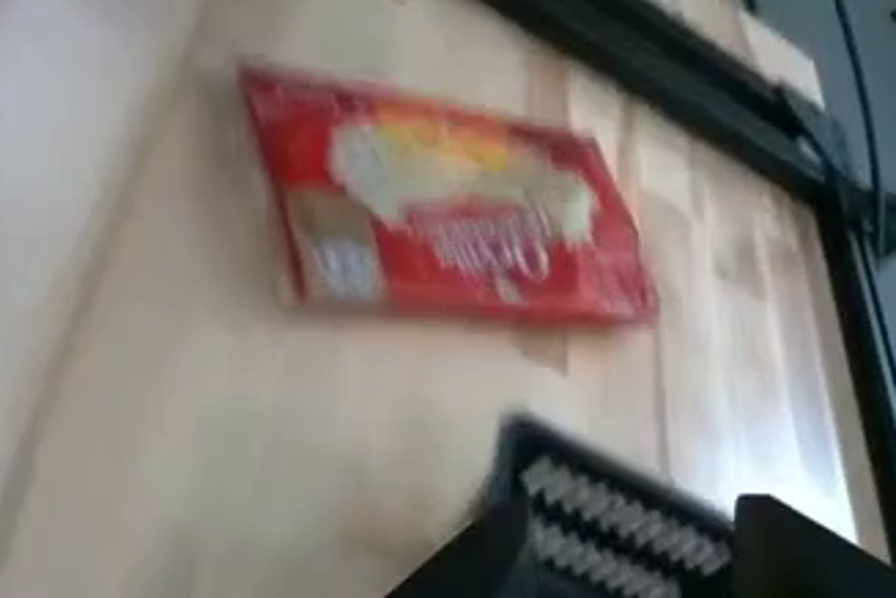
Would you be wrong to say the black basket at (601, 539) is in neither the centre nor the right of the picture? Yes.
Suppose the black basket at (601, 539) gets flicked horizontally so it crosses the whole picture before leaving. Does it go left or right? Left.
